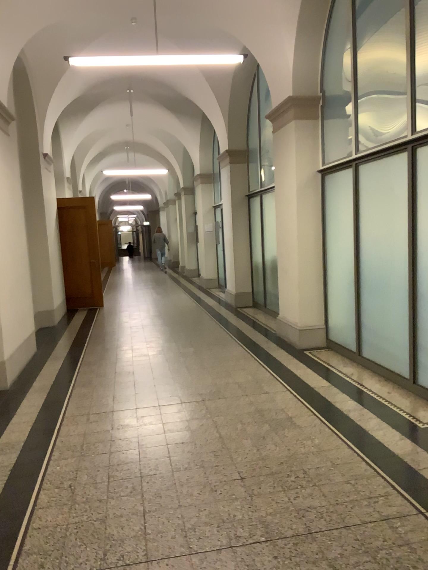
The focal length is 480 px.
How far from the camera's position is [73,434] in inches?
143

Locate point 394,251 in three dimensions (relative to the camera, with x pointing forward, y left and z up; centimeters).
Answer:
(440, -166, 29)

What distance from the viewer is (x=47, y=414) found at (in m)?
4.03

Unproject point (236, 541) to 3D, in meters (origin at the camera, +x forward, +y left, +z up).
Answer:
(2.32, -0.10, -1.26)

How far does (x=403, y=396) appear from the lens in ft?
13.2

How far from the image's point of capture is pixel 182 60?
4.07 metres

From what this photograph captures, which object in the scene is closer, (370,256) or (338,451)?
(338,451)

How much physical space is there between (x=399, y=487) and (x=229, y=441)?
3.88 ft

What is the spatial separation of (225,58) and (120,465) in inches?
135

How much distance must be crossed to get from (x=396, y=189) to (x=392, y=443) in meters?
2.24

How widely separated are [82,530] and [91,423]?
1.39 metres

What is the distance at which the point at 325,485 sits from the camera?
2.77 meters

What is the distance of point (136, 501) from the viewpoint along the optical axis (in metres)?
2.70

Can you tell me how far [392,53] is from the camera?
4039 millimetres

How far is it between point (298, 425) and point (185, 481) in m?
1.11

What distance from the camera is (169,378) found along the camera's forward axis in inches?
190

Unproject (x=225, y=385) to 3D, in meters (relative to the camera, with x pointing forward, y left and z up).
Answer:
(4.61, -0.10, -0.99)

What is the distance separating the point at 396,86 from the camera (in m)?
4.03

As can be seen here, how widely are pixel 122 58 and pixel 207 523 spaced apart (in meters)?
3.56
